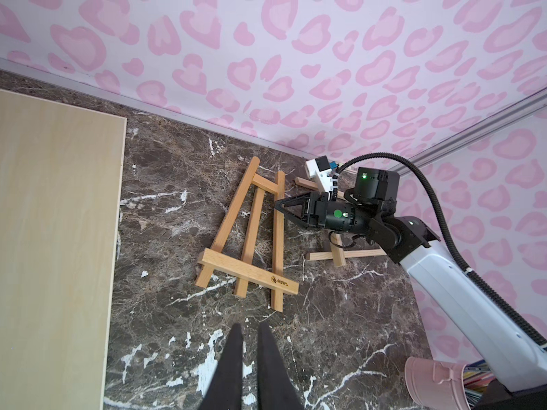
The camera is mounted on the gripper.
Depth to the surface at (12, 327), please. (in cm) approx. 23.3 cm
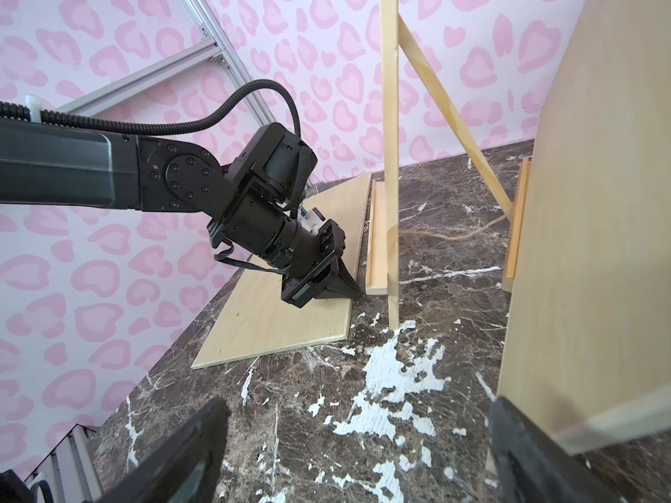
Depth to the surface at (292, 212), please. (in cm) approx. 34.8 cm
